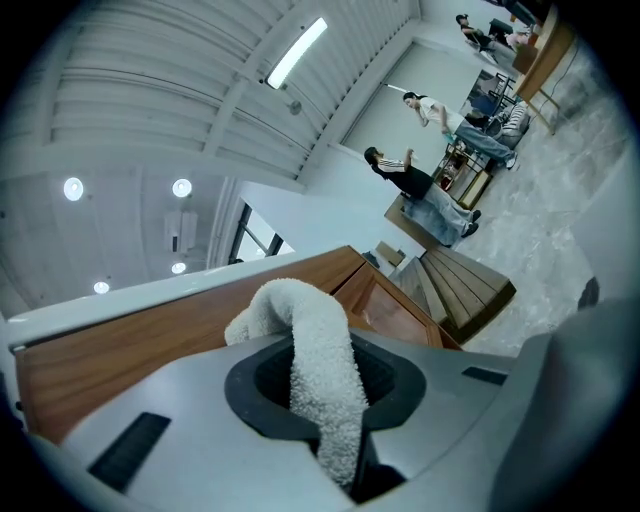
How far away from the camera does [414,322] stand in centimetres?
31.2

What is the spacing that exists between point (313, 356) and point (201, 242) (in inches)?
265.11

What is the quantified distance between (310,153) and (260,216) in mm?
2224

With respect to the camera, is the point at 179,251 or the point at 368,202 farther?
the point at 179,251

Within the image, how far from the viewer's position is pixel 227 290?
0.14 metres

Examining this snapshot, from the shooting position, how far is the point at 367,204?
2664 millimetres

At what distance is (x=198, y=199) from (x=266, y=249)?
8.936 ft

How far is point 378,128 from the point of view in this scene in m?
2.31

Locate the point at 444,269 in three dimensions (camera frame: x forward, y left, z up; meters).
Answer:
(1.174, -1.172, -0.123)

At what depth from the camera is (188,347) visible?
7.9 cm

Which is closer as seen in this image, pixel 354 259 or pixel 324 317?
pixel 324 317

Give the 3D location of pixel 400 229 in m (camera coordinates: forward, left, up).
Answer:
(2.456, -1.436, 0.474)

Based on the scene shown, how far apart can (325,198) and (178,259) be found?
18.974 feet

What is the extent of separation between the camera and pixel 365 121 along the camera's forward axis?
2394 mm

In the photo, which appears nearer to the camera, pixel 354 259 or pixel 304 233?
pixel 354 259

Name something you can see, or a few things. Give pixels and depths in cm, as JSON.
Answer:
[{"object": "cloth", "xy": [321, 370], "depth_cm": 5.7}]

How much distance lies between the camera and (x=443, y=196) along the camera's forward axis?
1.55 meters

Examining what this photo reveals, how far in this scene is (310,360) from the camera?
0.06 m
